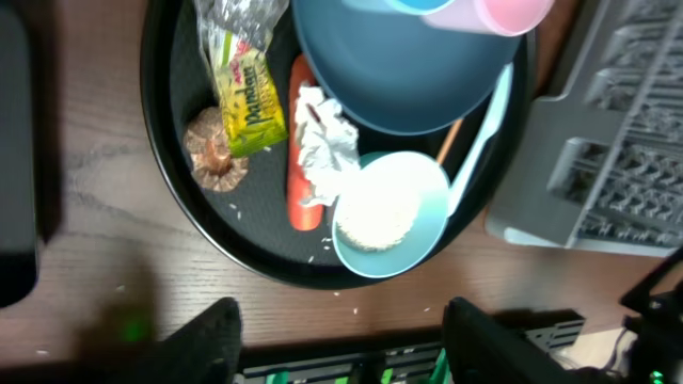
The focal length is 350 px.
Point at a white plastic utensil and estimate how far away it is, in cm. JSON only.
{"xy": [492, 123], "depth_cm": 36.8}
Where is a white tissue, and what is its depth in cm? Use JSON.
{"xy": [326, 138], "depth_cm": 25.0}
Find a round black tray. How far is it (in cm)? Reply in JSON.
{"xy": [257, 239], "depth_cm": 30.7}
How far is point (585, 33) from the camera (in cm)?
35.4
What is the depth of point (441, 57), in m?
0.312
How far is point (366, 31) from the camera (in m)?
0.282
